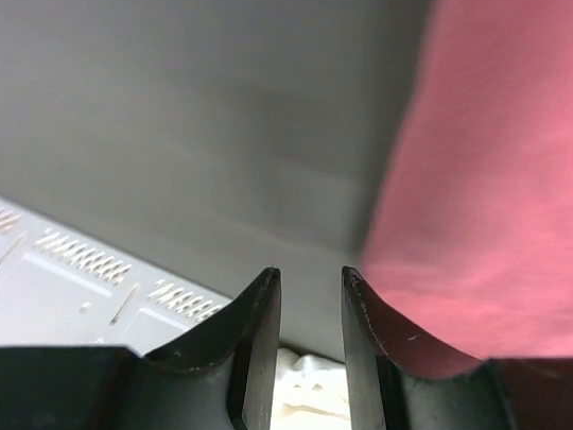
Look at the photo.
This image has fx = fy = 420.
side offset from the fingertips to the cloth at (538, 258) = right: 5.7 cm
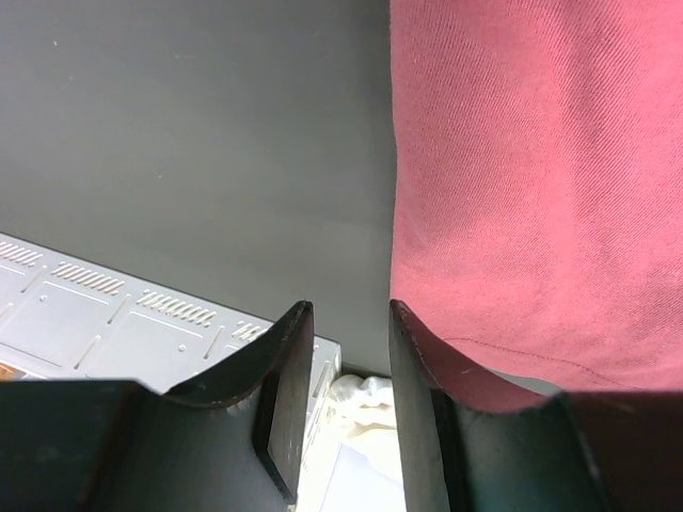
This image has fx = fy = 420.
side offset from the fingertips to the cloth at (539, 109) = right: 4.8 cm
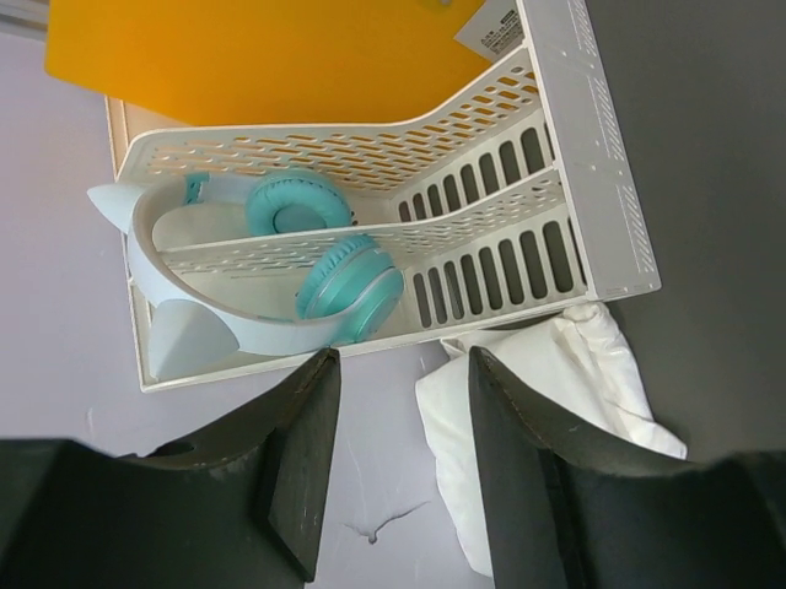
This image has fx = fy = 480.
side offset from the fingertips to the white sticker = right: 6.0 cm
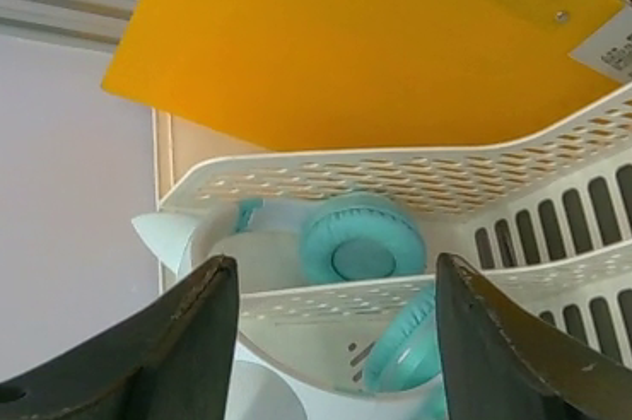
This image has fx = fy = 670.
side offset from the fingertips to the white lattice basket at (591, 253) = right: 14.4 cm
